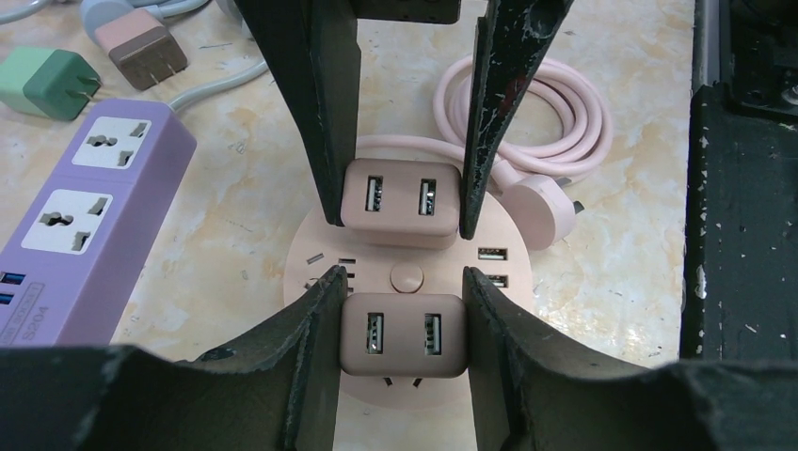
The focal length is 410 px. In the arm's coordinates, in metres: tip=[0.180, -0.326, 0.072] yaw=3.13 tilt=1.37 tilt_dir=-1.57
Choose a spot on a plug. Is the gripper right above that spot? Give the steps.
Plug: pixel (48, 77)
Where the gripper would land: (409, 297)
Gap right in the image ≈ -0.227 m
Gap up in the image ≈ 0.146 m
Image right, in the arm's axes = (cos(yaw), sin(yaw)) = (cos(3.13), sin(3.13)) = (-1.000, 0.012)
Image up, in the arm's axes = (-sin(yaw), cos(yaw)) = (-0.012, -1.000)
Move = gap right * image right + gap up * image up = -0.227 * (-1.000, 0.012) + 0.146 * (-0.012, -1.000) = (0.225, -0.149) m
New position = tip + move = (0.180, -0.326) + (0.225, -0.149) = (0.405, -0.475) m
Length of the move = sqrt(0.225^2 + (-0.149)^2) = 0.270 m
Lined up (within 0.02 m)? 0.270 >= 0.02, so no
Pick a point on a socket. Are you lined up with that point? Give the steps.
Socket: pixel (73, 256)
Where the gripper would land: (409, 297)
Gap right in the image ≈ -0.160 m
Gap up in the image ≈ 0.023 m
Image right, in the arm's axes = (cos(yaw), sin(yaw)) = (cos(3.13), sin(3.13)) = (-1.000, 0.012)
Image up, in the arm's axes = (-sin(yaw), cos(yaw)) = (-0.012, -1.000)
Move = gap right * image right + gap up * image up = -0.160 * (-1.000, 0.012) + 0.023 * (-0.012, -1.000) = (0.160, -0.025) m
New position = tip + move = (0.180, -0.326) + (0.160, -0.025) = (0.340, -0.351) m
Length of the move = sqrt(0.160^2 + (-0.025)^2) = 0.162 m
Lined up (within 0.02 m)? 0.162 >= 0.02, so no
